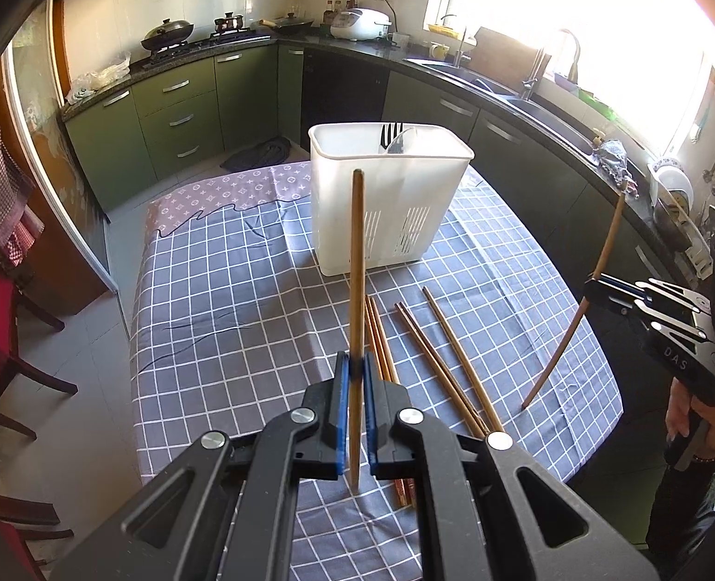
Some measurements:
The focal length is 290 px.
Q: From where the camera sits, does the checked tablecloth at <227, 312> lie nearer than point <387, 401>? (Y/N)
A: N.
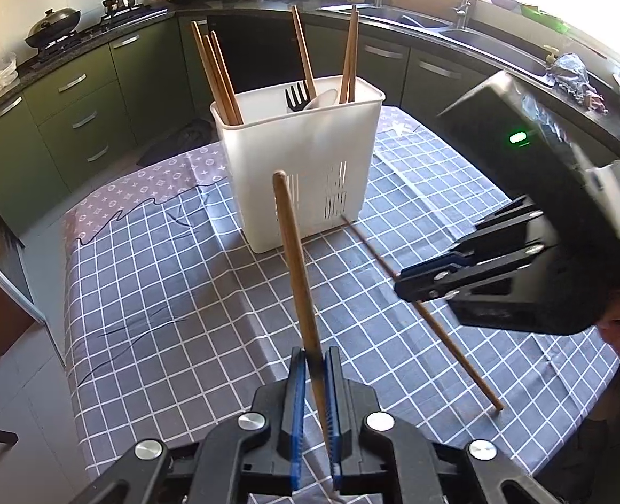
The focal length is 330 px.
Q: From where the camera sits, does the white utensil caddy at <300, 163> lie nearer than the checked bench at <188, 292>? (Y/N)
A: Y.
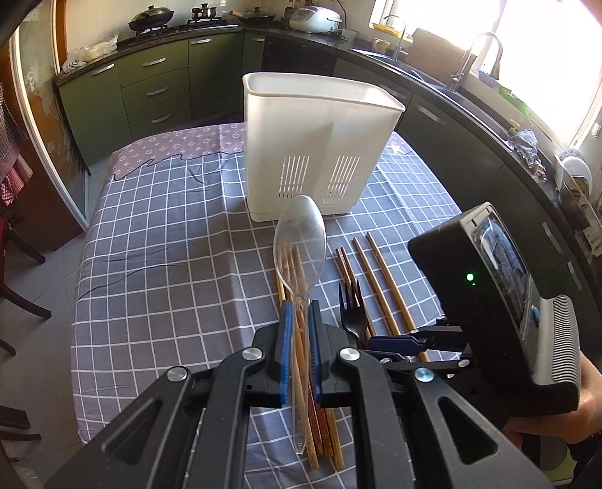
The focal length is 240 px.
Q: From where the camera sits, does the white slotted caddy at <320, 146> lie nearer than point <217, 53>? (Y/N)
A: Y.
